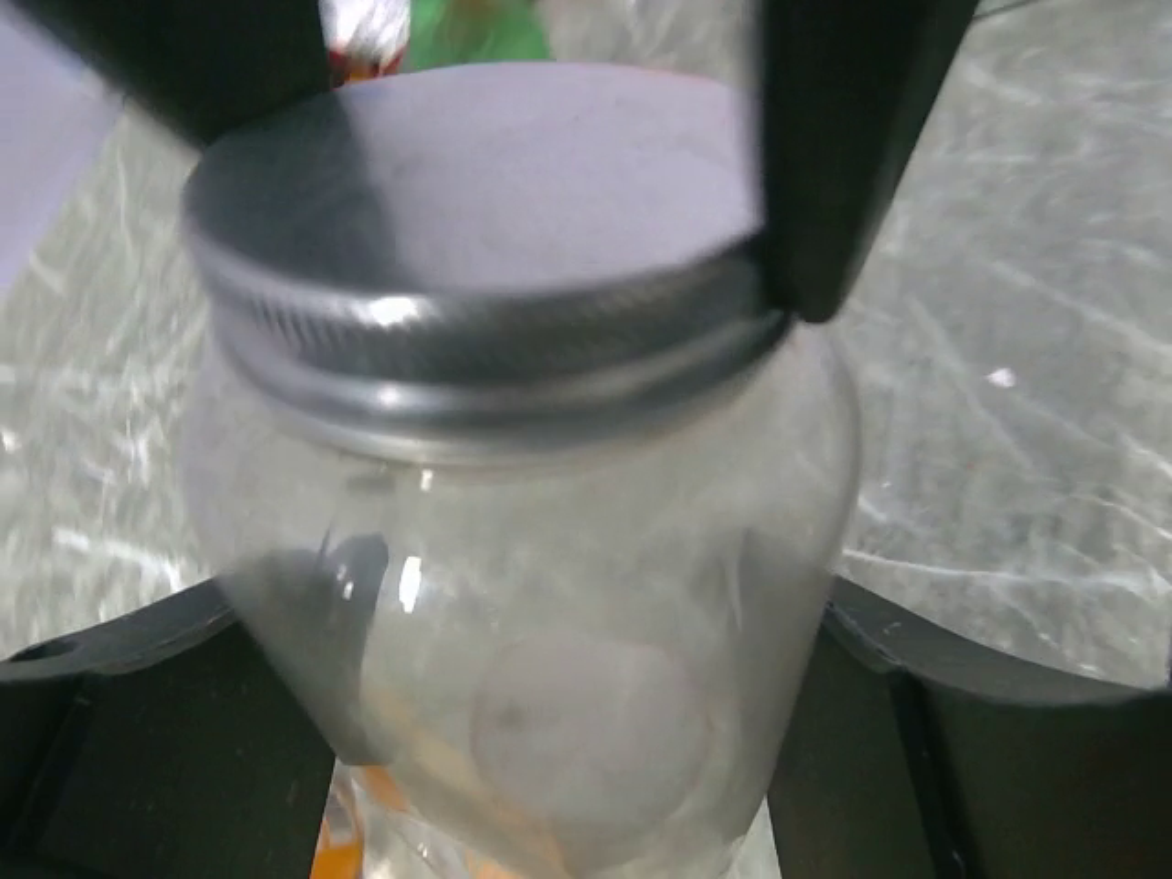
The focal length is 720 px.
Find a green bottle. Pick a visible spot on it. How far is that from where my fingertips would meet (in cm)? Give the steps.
Where the fingertips would meet: pixel (555, 529), depth ≈ 14.9 cm
Green bottle: pixel (453, 32), depth ≈ 30.6 cm
Forward = object depth - fingertip depth = 30.6 - 14.9 = 15.7 cm
Right of the fingertips ≈ -5.0 cm
Down from the fingertips ≈ -19.5 cm
Total distance = sqrt(forward^2 + right^2 + down^2) = sqrt(15.7^2 + (-5.0)^2 + (-19.5)^2) = 25.5 cm
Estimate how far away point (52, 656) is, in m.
0.073
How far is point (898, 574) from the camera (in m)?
0.290
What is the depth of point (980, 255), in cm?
32.8
